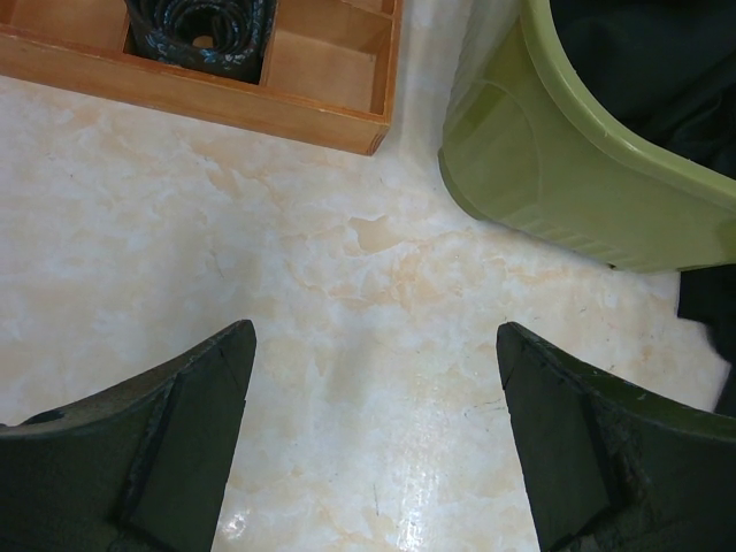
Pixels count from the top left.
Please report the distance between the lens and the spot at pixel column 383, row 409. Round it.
32 cm
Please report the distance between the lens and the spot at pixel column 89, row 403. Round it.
8 cm
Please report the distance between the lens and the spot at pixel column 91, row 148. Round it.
30 cm
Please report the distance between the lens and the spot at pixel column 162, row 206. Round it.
30 cm
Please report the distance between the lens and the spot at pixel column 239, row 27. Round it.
30 cm
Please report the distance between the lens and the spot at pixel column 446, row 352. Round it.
34 cm
